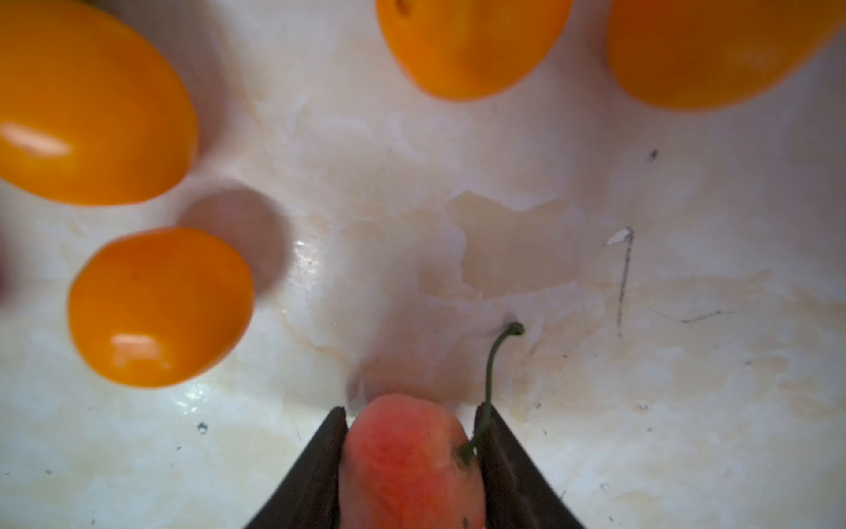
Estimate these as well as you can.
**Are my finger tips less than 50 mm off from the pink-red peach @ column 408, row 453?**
Yes.

